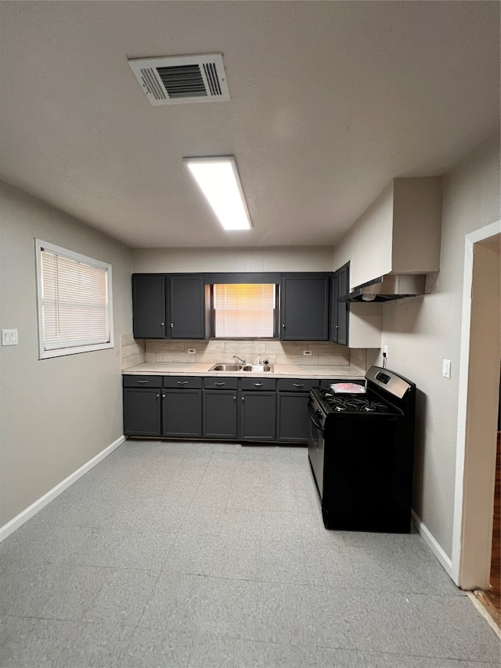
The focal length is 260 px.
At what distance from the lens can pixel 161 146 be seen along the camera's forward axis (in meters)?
1.50

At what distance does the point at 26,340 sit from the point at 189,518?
1894 mm

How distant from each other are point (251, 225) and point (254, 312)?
4.56 feet

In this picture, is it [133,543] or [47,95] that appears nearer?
[47,95]

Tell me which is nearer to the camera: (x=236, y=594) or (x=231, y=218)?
(x=236, y=594)

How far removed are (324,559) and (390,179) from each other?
103 inches

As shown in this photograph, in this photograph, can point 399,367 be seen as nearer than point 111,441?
Yes

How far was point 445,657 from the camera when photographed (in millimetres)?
1233

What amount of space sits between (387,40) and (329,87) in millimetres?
237

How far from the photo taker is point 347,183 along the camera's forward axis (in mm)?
1899

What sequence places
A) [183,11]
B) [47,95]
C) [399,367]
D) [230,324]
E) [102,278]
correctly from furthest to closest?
[230,324] > [102,278] > [399,367] > [47,95] > [183,11]

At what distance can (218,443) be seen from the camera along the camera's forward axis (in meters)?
3.40

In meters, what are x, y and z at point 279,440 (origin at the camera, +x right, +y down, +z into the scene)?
(0.36, 1.32, 3.27)

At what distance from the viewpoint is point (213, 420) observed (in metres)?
3.34

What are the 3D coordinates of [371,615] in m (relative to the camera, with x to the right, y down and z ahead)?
(0.64, 1.50, 1.40)

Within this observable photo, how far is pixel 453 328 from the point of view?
1.64m

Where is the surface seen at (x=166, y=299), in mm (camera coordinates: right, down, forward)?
(-1169, -479, 3662)

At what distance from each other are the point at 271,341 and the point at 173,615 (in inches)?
115

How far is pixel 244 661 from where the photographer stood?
1209 mm

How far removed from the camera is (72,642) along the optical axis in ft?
4.17

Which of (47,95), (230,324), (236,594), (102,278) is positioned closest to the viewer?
(47,95)

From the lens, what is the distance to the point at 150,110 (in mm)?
1238

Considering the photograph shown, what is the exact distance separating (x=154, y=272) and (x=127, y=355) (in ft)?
3.89
